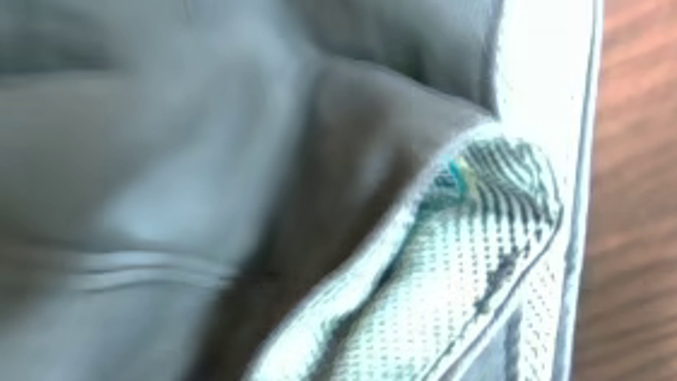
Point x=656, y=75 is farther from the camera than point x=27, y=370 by 3.1 in.
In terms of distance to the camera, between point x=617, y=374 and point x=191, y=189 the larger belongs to point x=617, y=374.
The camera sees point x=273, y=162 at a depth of 7.6 in.
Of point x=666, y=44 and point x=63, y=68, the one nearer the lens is point x=63, y=68.
